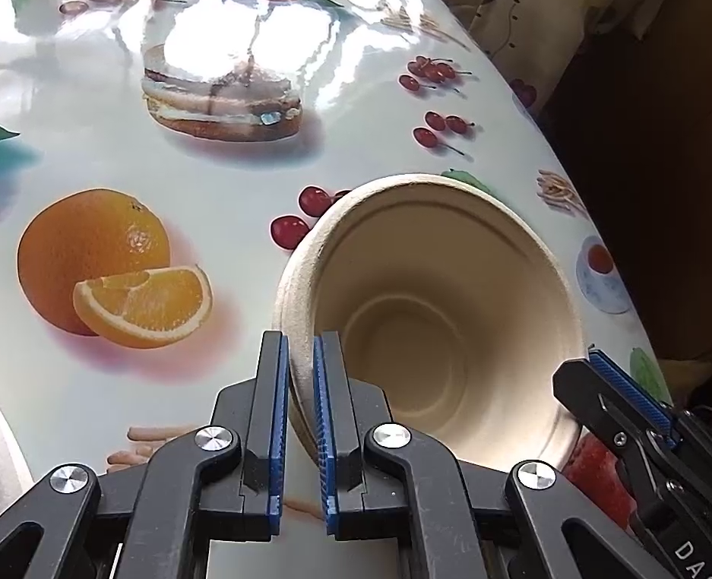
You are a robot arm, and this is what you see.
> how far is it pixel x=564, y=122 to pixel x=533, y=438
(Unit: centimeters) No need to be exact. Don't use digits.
Ninety-five centimetres.
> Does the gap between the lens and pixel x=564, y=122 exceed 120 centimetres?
No.
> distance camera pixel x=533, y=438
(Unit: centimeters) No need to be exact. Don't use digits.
Seventeen centimetres.
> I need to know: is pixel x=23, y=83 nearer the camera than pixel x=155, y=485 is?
No.
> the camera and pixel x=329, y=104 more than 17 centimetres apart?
Yes.
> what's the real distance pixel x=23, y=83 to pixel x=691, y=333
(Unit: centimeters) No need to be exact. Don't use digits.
One hundred eleven centimetres.
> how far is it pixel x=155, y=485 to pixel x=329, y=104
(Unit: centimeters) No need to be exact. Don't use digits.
Twenty-six centimetres.
